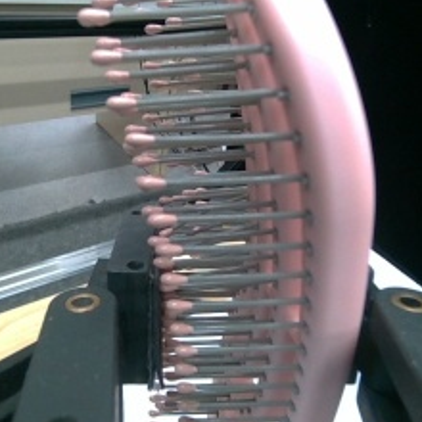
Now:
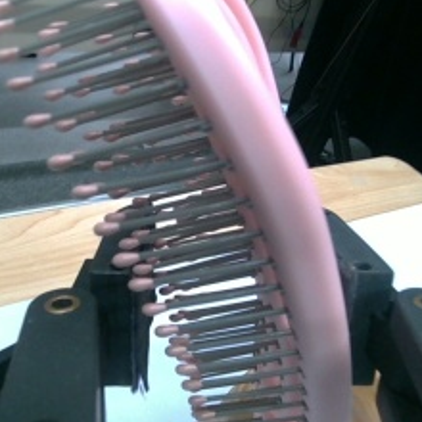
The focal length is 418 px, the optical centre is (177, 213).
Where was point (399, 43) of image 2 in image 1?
hidden
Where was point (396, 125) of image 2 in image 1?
hidden
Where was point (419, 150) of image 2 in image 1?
hidden
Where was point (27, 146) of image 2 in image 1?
out of view
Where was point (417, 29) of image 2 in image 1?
hidden
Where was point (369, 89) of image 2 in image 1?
hidden
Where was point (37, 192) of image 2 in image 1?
out of view
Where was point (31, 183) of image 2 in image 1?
out of view
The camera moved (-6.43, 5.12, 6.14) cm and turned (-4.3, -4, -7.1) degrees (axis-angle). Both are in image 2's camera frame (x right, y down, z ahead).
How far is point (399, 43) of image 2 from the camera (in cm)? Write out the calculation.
Match in image 1: hidden, so can't triangulate
Depth ≈ 120.2 cm
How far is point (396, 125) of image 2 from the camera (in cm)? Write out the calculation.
Match in image 1: hidden, so can't triangulate
Depth ≈ 124.1 cm
